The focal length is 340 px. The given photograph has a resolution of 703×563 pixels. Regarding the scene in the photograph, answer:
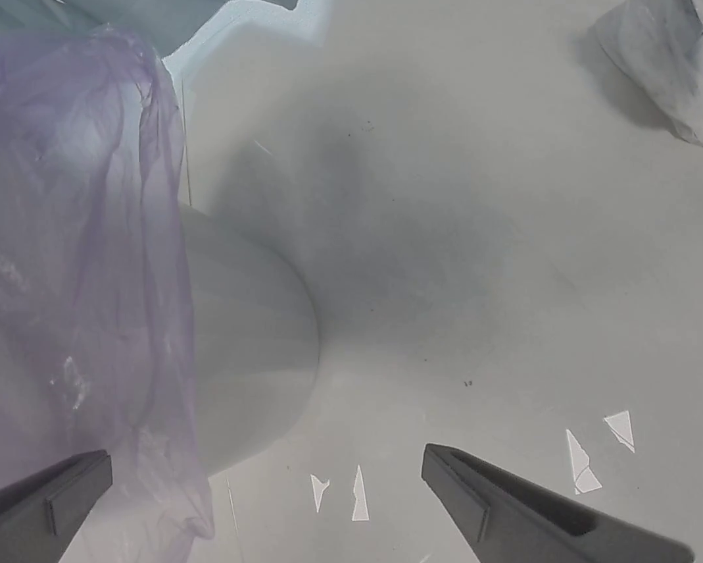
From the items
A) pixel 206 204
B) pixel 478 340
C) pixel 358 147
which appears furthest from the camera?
pixel 206 204

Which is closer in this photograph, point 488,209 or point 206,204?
point 488,209

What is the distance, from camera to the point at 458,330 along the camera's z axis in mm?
217

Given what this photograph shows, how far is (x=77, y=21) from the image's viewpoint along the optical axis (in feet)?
0.754

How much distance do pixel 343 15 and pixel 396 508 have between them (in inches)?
16.53

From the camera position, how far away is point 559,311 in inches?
7.77

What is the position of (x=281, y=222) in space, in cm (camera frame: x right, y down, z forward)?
(-5.7, -4.9, 27.6)

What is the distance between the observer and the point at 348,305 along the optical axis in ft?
0.806

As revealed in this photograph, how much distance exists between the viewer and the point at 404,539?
0.197 metres

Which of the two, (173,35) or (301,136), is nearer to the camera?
(301,136)

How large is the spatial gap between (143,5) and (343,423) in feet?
1.612

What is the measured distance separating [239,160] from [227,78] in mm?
118

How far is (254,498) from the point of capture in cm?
24.0

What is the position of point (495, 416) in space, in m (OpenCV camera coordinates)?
(0.090, 0.080, 0.199)

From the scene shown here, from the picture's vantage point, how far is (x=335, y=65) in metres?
0.284

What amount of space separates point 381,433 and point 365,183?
7.05 inches

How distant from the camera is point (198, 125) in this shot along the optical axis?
1.090 ft

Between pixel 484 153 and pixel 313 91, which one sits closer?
pixel 484 153

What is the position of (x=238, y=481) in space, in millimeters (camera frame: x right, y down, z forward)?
(-88, 169, 248)

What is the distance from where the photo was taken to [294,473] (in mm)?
233

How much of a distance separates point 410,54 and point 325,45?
8.7cm

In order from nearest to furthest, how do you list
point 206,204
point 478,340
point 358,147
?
point 478,340 < point 358,147 < point 206,204

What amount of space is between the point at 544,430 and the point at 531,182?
15.2cm
